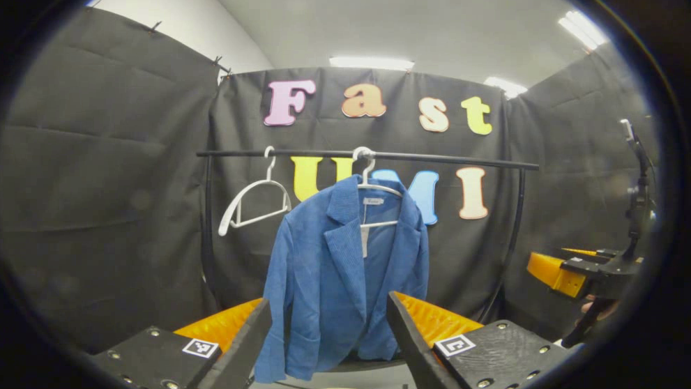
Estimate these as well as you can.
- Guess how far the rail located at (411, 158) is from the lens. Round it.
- Roughly 53 centimeters.
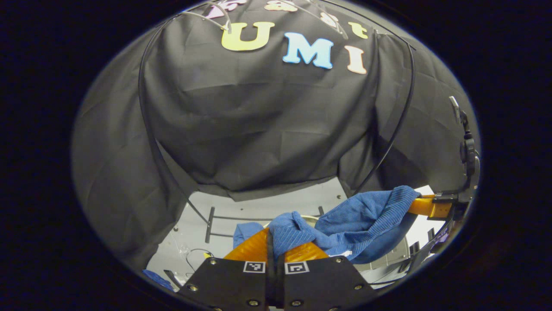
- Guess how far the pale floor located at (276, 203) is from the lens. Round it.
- Roughly 108 centimeters.
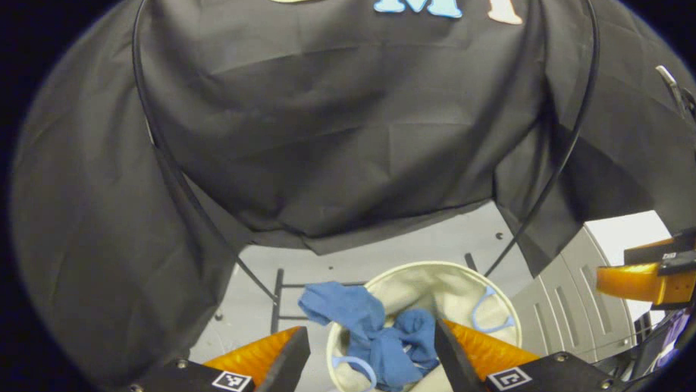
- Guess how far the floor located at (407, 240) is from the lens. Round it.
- Roughly 112 centimeters.
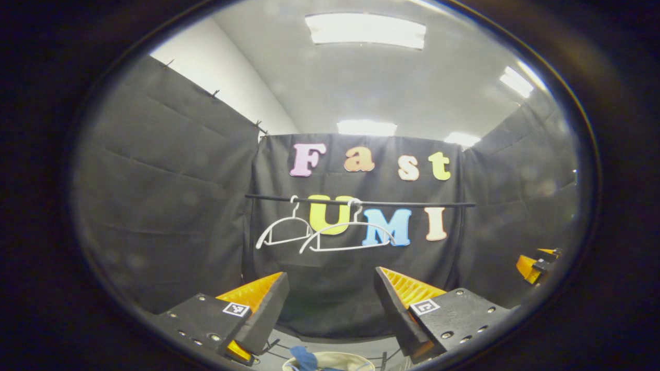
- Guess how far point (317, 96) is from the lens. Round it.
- Roughly 264 centimeters.
